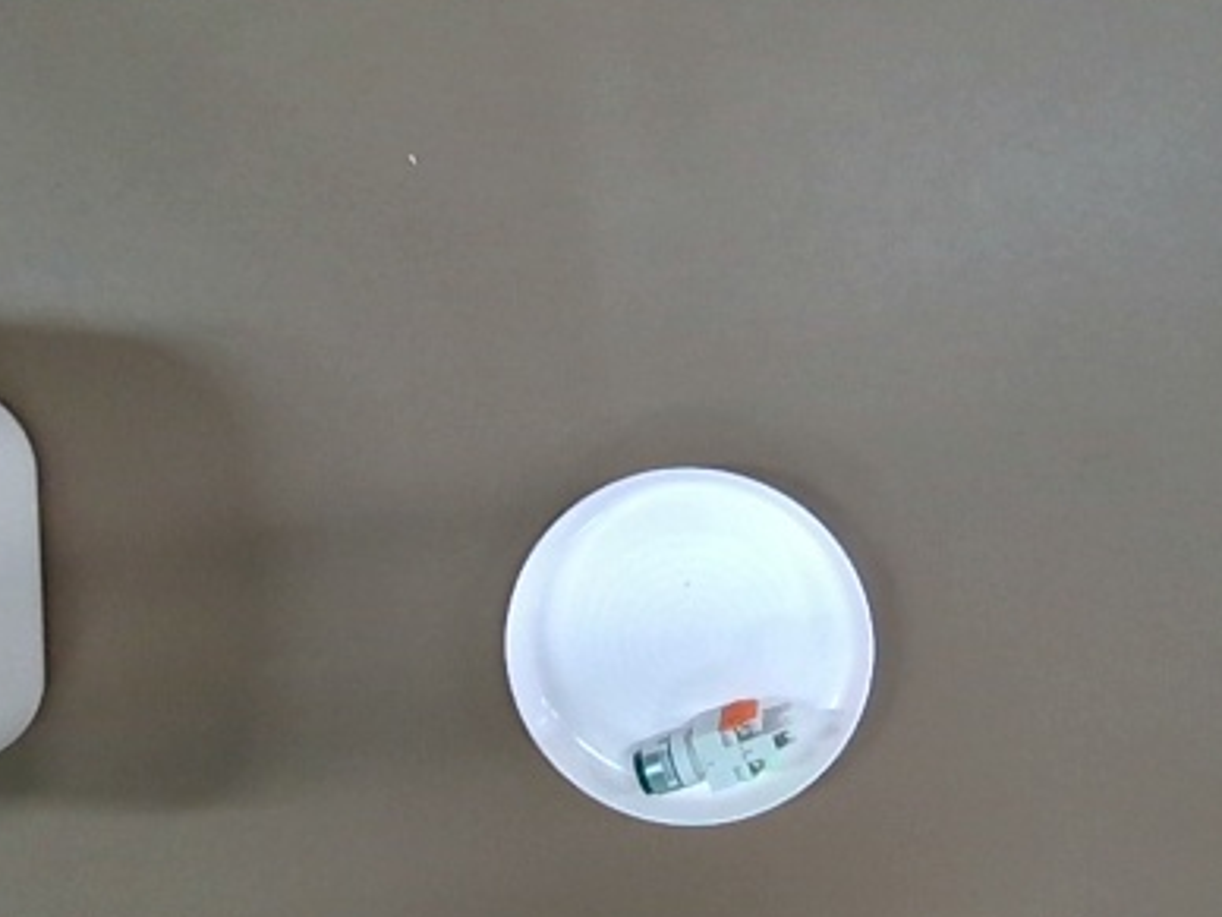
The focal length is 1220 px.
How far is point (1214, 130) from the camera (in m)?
0.578
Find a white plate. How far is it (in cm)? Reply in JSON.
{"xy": [681, 594], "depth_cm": 61.1}
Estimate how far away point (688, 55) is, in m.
0.579
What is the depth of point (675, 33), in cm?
57.8
